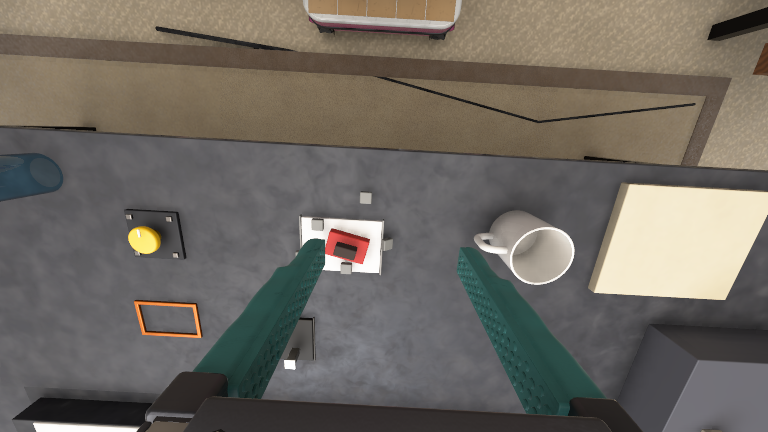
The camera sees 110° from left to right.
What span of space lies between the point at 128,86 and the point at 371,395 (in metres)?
1.429

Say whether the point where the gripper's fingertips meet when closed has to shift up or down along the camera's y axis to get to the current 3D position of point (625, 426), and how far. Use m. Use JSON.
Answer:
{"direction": "down", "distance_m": 0.024}

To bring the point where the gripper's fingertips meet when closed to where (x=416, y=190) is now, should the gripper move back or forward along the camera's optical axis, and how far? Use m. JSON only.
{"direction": "forward", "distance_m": 0.290}

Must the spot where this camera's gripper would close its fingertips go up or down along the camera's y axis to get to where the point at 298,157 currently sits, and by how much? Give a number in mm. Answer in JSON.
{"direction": "up", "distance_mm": 120}

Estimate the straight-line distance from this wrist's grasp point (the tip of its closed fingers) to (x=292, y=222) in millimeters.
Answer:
352

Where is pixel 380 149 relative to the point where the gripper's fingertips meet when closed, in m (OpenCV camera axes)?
(-0.010, -0.132, 0.272)

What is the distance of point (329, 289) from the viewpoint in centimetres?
51.5

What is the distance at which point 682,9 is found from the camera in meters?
0.997

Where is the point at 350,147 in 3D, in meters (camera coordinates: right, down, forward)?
(-0.054, -0.111, 0.441)

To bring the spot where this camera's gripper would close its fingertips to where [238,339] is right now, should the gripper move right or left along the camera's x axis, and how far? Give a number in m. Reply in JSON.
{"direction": "left", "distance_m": 0.049}

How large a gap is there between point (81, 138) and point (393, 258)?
0.548 metres

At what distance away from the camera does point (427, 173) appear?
448 mm

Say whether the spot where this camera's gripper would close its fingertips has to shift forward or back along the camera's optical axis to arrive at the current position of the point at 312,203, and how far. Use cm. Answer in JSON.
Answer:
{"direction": "forward", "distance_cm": 29.9}

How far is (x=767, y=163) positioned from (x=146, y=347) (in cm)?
226.4

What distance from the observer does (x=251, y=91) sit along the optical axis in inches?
42.50

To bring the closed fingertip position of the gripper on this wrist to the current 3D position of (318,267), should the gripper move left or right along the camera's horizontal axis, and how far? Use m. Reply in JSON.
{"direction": "left", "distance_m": 0.041}

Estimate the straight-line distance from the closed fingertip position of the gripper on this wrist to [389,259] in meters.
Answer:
0.334

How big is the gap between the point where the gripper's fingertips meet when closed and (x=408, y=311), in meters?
0.398

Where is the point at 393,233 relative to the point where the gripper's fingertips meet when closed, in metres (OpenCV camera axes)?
(0.012, 0.007, 0.314)

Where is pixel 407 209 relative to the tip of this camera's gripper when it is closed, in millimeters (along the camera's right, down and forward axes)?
(36, -35, 300)
